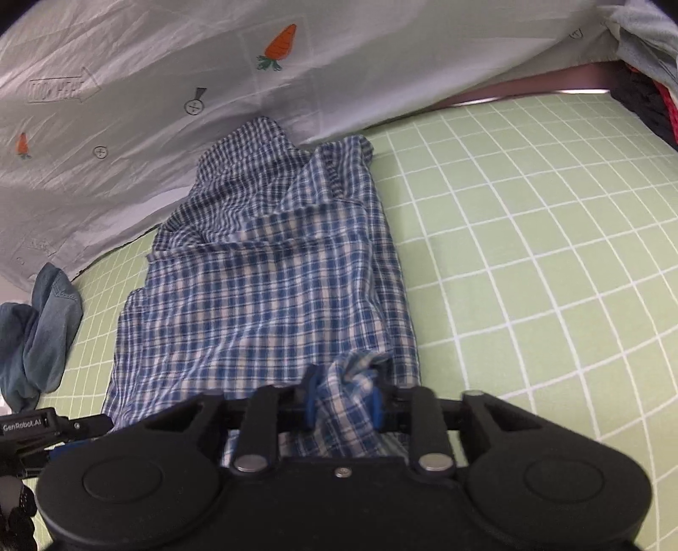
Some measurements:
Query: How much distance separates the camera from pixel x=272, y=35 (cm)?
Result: 26.3
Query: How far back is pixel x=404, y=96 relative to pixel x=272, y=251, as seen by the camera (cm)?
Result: 8.5
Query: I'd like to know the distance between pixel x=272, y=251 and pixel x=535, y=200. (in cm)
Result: 23.3
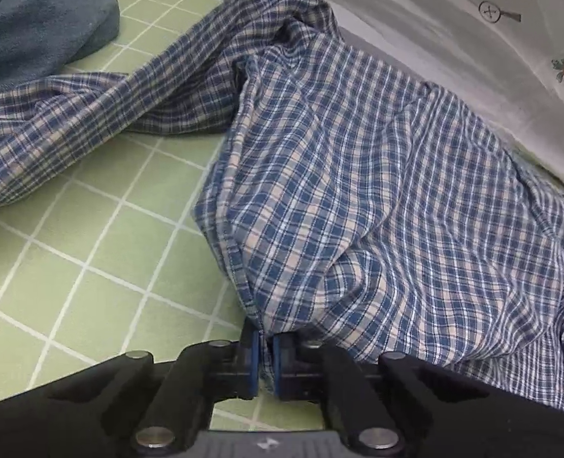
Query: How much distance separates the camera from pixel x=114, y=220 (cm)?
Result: 20.6
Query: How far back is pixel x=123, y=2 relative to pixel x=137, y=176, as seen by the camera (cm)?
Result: 8.9
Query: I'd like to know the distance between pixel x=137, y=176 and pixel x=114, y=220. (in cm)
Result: 3.5
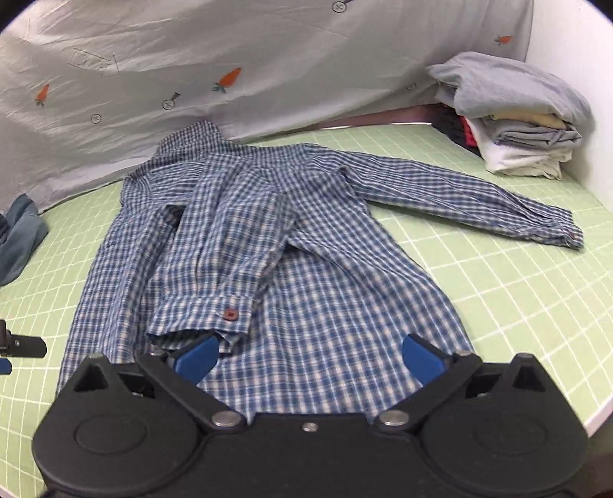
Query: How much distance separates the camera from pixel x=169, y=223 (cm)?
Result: 34.2
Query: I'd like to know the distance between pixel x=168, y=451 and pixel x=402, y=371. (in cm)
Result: 20.2
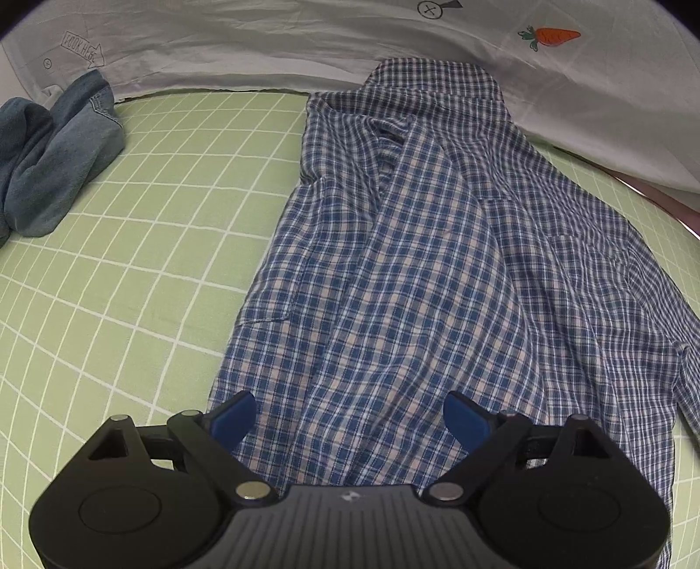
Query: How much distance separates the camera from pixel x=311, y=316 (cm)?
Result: 18.4
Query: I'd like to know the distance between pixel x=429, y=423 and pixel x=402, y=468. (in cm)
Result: 2.7
